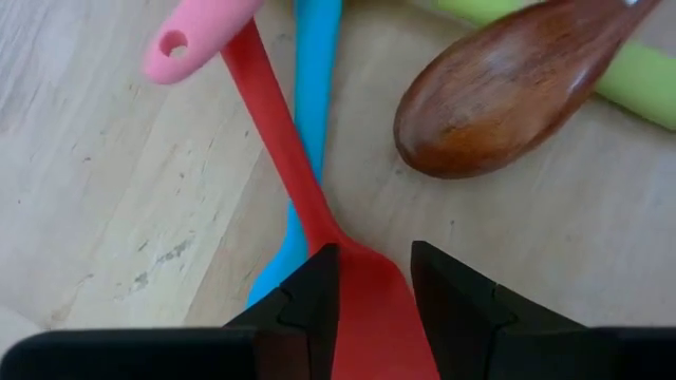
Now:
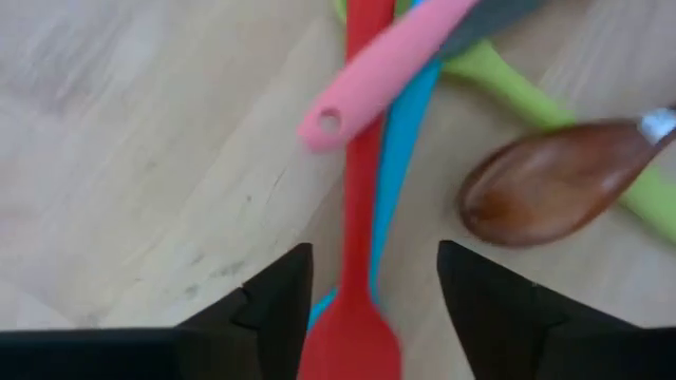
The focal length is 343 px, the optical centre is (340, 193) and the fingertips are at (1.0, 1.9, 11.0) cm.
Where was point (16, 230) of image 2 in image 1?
out of view
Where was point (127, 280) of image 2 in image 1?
[80, 277]
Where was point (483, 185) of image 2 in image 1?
[422, 107]
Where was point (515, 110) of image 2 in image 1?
[448, 13]
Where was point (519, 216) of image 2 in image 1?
[470, 137]
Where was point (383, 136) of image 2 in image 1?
[293, 74]
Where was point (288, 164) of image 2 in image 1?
[216, 132]
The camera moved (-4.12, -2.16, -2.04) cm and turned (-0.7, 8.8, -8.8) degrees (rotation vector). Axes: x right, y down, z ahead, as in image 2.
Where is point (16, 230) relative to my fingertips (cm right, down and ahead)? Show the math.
Match in image 1: out of view, so can't triangulate
Depth ≈ 14.1 cm
Right of the camera ≈ -13.5 cm
Down from the camera ≈ 1.5 cm
From the fingertips = (right, down, depth) − fingertips = (-13.5, 1.5, 14.1) − (1.0, 1.9, 11.0) = (-14.5, -0.4, 3.1) cm
Between the fingers? no
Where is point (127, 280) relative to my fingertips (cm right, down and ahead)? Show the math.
Match in image 1: (80, 277)
Lens distortion: small
Corrected for the turn = (80, 277) rotated by (0.7, -8.8, 8.8) degrees = (-25, 234)
Shift in x = -25 − 127 = -152 px
Pixels from centre = -25 − 340 = -365 px
Depth = (focal length × move right − pixels from centre × move ahead) / shift = (343 × (-4.12) − (-365) × (-2.04)) / (-152) = (-1413.16 − 744.6) / (-152) = -2157.76 / (-152) = 14.2 cm
Right of the camera = (x − centre x) × depth / focal length = (127 − 340) × 14.2 / 343 = -8.8 cm
Down from the camera = (y − centre y) × depth / focal length = (280 − 193) × 14.2 / 343 = 3.6 cm
From the fingertips = (right, down, depth) − fingertips = (-8.8, 3.6, 14.2) − (1.0, 1.9, 11.0) = (-9.8, 1.7, 3.2) cm
Between the fingers? no
